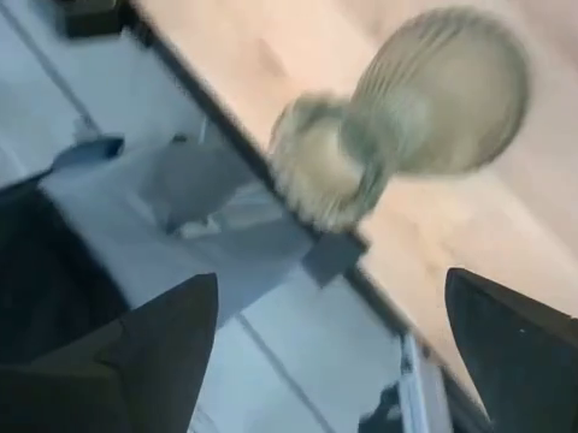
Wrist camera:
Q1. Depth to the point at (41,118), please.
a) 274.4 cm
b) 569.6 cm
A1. a

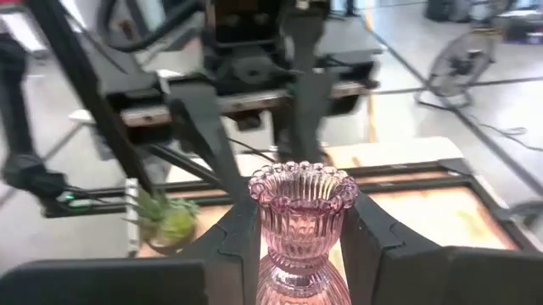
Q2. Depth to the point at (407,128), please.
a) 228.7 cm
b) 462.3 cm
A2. a

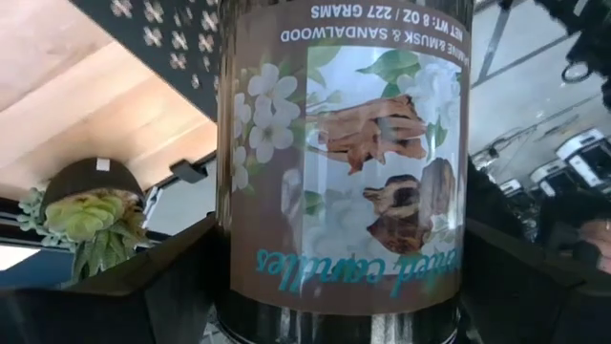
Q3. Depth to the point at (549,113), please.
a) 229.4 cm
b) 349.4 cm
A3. b

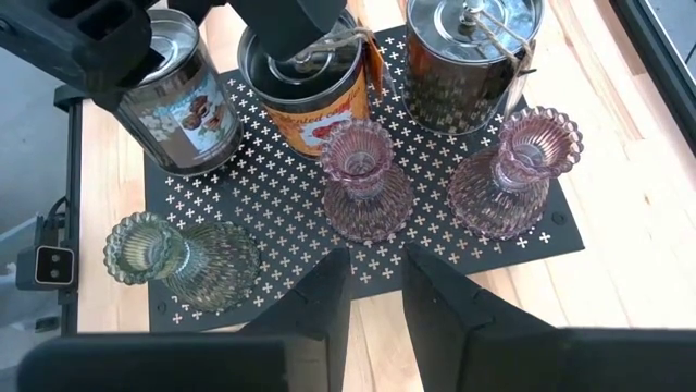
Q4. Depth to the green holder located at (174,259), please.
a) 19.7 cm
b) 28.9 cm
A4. a

